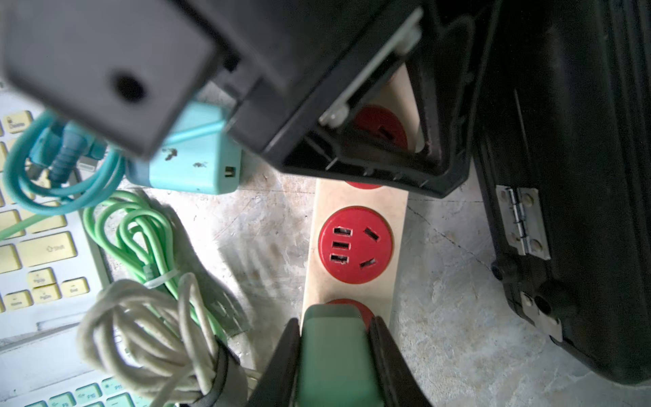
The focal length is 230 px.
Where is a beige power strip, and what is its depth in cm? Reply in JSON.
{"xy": [337, 195], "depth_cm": 11.0}
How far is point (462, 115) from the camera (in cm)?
7.4
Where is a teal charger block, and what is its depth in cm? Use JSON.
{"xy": [197, 164], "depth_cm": 10.2}
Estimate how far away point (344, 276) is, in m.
0.113
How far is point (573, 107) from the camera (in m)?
0.081
